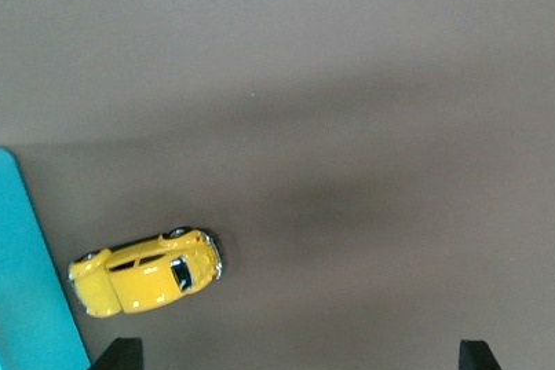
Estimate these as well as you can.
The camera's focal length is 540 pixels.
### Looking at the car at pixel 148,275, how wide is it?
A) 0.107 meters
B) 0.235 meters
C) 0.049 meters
C

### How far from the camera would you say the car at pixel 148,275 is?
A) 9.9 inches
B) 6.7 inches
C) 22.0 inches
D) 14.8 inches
D

